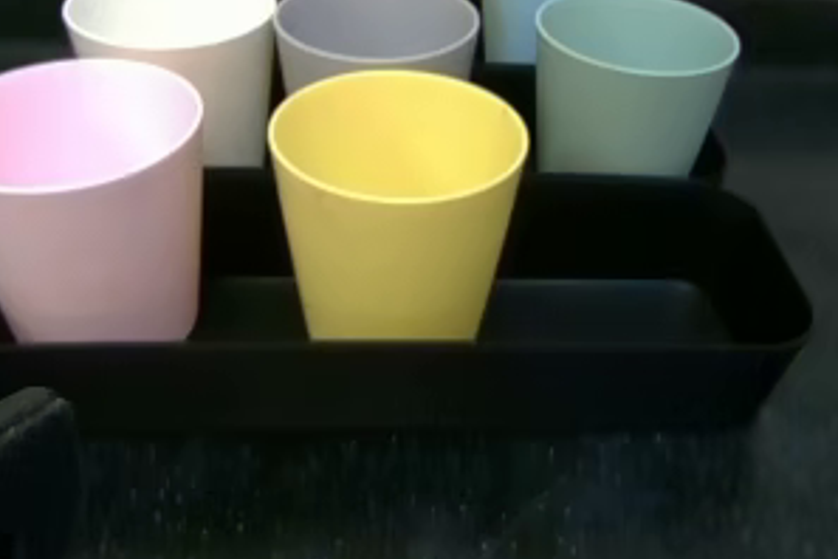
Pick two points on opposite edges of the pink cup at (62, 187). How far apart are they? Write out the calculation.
Real span ≈ 8.4 cm
Edge pixels: (62, 60), (62, 340)
Span in the image = 340 - 60 = 280 px
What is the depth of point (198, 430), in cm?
27.5
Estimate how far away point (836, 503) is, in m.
0.271
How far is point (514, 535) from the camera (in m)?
0.256
